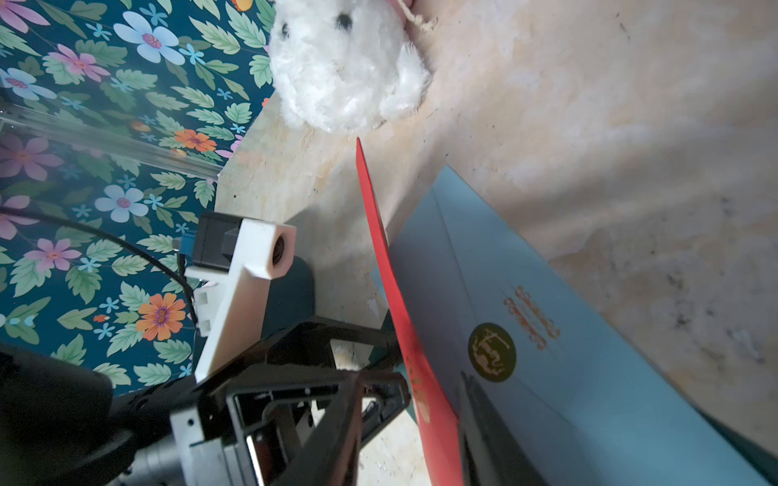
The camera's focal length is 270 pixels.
[request] Checking alignment with the light blue envelope at (x=547, y=336): does the arm go left or right? Tell me briefly.
[reply] Looks like right.
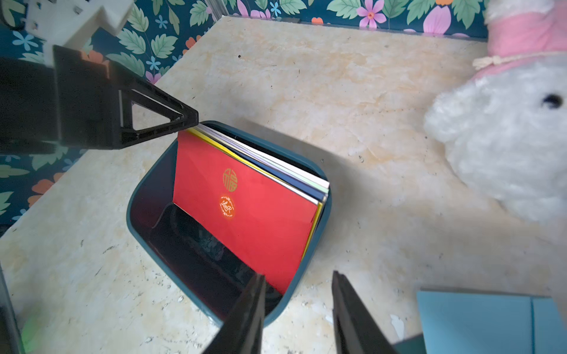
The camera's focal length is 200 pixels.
[request] Checking alignment with the red envelope at (x=245, y=220): does the arm go left or right? Tell me briefly.
[reply] Looks like left.
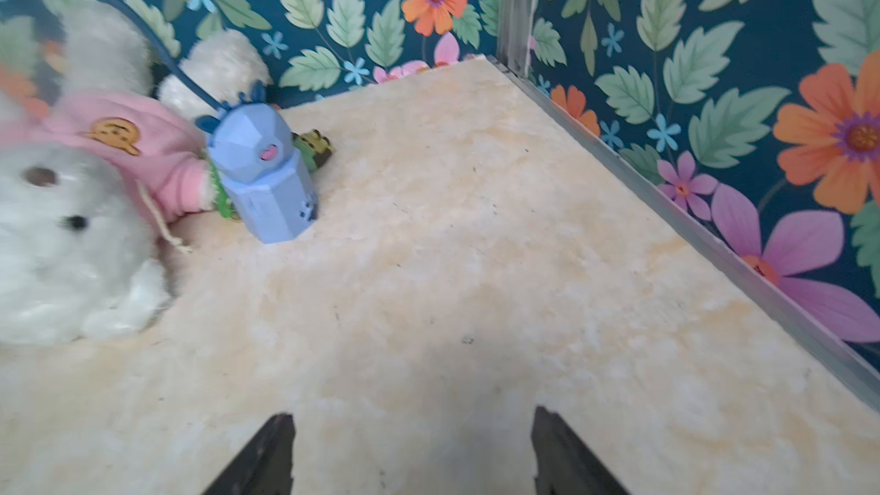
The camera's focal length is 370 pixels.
[request] Checking alignment with the light blue toy backpack at (x=264, y=176): does the arm go left or right? Tell me briefly.
[reply] Looks like left.
